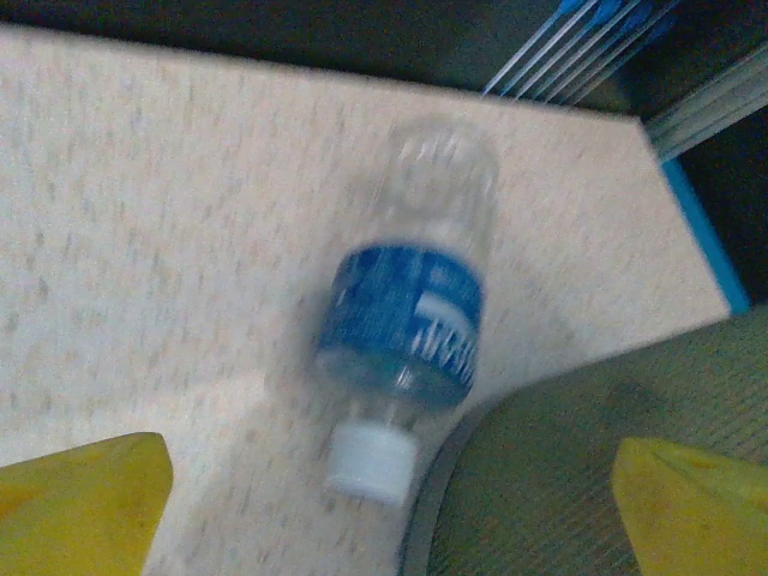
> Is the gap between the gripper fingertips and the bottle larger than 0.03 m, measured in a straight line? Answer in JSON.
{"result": true}
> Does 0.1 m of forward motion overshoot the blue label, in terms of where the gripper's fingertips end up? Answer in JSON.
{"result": true}
